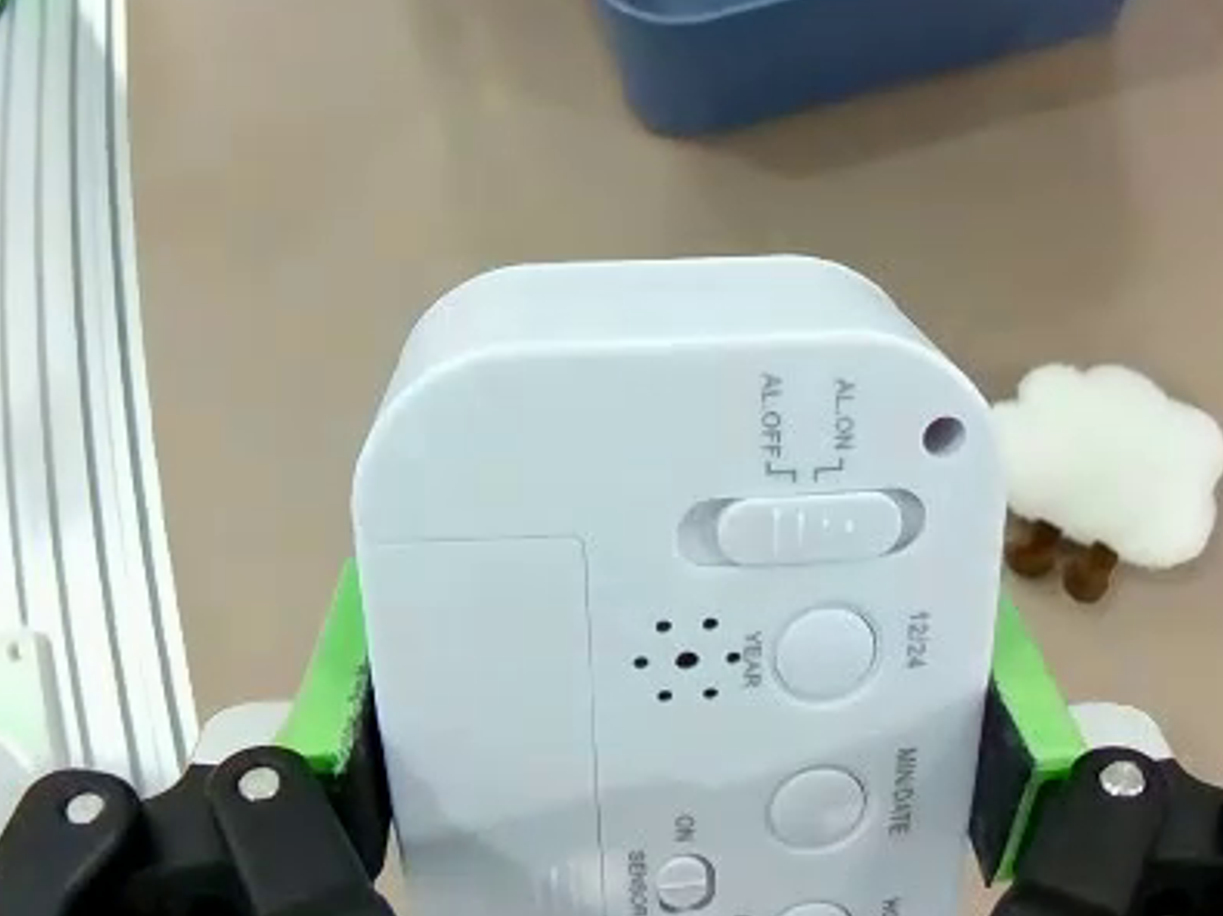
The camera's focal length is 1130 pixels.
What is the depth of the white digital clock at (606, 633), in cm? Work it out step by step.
Real size ≈ 6.4 cm
Opposite edges: (363, 632), (994, 636)
Apparent size = √((994 − 363)² + (636 − 632)²) = 631 px
Distance = focal length × real size ÷ apparent size = 1130 × 6.4 ÷ 631 = 11.5 cm
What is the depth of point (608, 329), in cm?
10.6
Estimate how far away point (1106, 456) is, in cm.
39.0
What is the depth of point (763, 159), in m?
0.497
